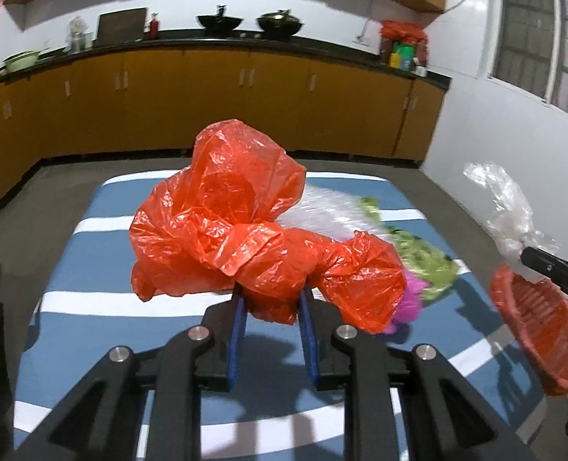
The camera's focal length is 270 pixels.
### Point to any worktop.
x=102, y=325

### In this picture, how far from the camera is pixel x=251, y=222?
112 millimeters.

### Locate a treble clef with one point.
No treble clef visible.

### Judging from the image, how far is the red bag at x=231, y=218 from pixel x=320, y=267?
43 millimeters.

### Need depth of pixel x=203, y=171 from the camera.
111 millimeters.

